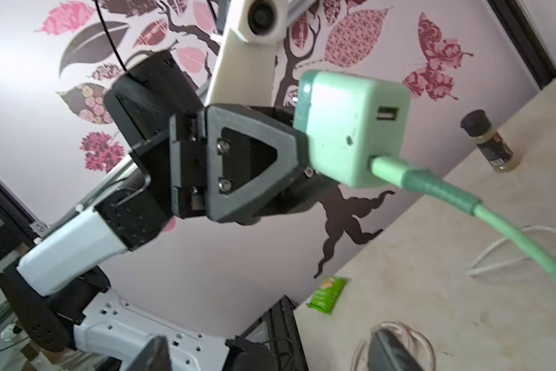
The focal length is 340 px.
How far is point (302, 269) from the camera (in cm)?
78.3
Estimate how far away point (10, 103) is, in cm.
65.5
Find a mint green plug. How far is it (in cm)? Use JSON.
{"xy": [353, 112], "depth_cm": 13.2}
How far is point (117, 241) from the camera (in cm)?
34.7
